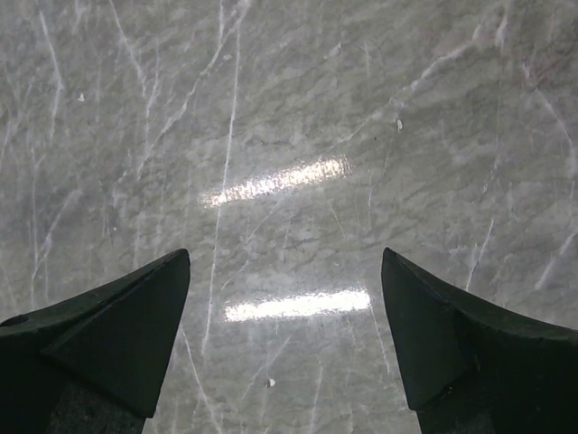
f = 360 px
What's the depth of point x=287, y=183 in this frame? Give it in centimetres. approximately 32 cm
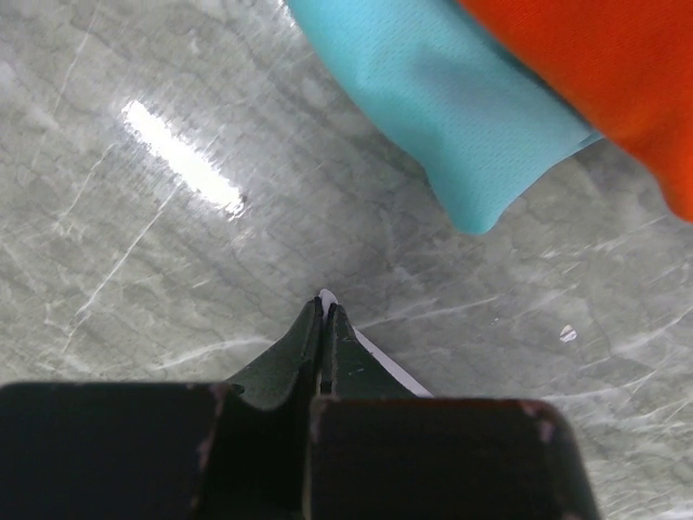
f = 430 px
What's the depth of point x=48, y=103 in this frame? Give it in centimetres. approximately 13 cm
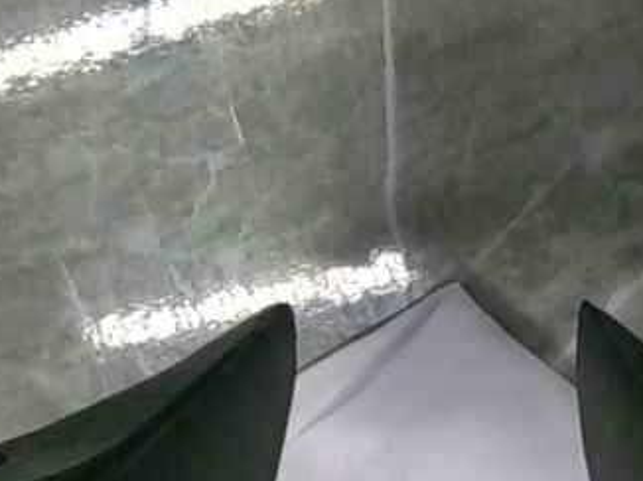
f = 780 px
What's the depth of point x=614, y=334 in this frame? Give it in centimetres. approximately 12 cm
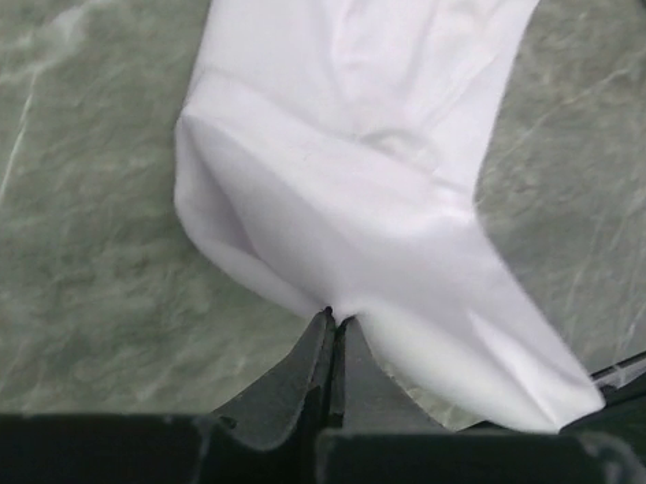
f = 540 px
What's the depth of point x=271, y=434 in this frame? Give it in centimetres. approximately 7 cm
